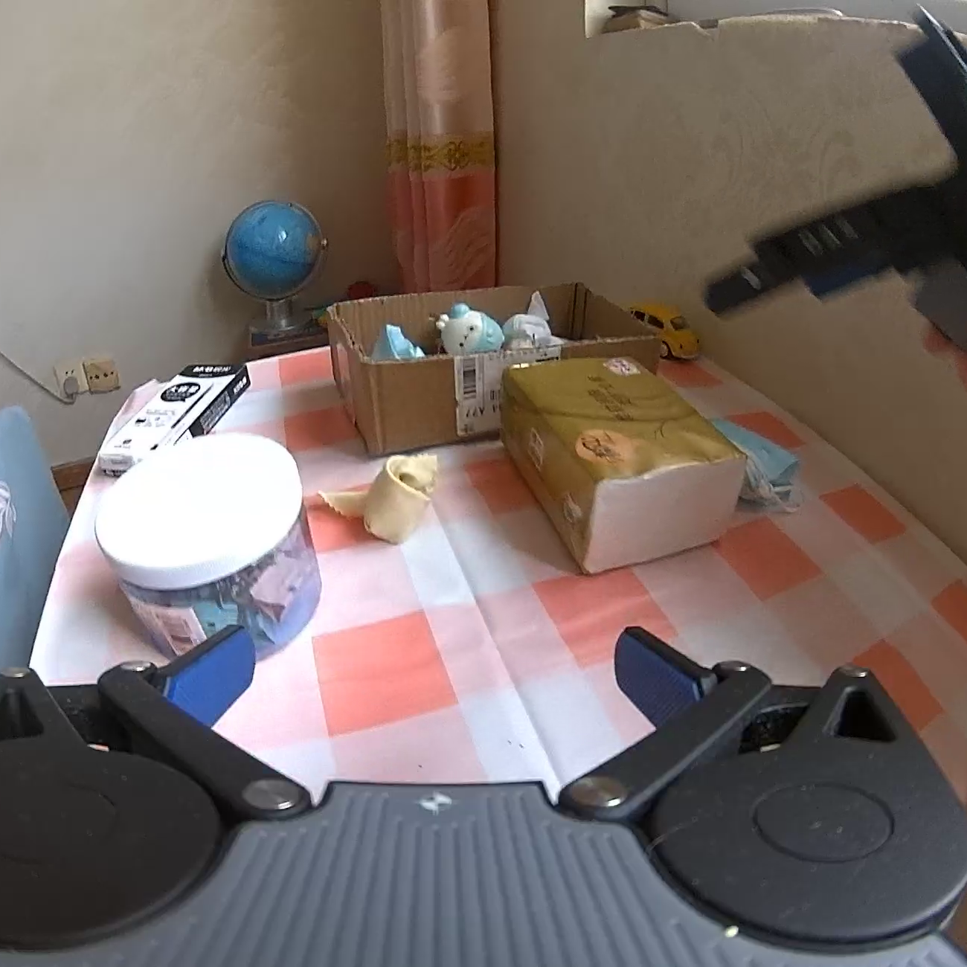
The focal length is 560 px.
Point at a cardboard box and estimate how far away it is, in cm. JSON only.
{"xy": [412, 395], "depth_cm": 34.5}
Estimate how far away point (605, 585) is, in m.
0.271
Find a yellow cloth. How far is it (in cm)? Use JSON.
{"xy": [393, 495], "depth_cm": 28.8}
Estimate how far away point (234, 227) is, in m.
0.988
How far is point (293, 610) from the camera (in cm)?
25.0
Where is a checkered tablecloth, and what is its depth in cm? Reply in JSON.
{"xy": [442, 566], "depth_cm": 28.8}
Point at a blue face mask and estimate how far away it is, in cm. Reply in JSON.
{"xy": [769, 466], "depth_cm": 30.0}
